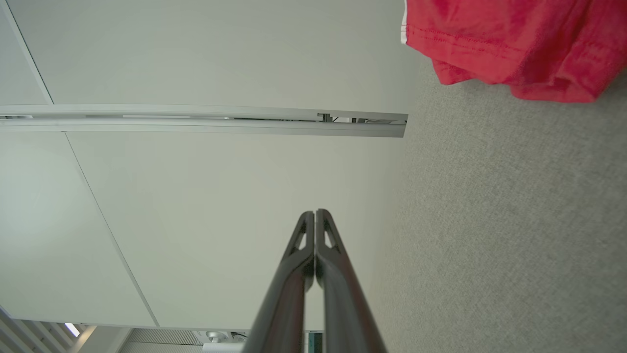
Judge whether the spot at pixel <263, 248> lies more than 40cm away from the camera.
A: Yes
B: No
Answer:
A
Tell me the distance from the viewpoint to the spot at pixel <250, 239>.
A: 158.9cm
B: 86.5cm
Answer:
B
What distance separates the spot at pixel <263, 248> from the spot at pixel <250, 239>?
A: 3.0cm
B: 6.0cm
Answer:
B
